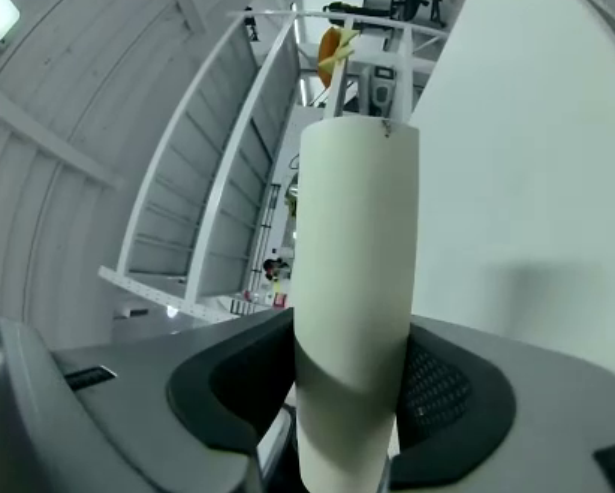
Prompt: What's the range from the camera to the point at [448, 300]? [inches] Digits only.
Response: 8.4

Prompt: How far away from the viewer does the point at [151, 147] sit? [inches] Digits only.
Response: 71.3

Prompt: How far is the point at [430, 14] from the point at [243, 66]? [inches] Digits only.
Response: 89.9

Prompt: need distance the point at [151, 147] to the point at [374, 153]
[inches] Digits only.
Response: 95.9

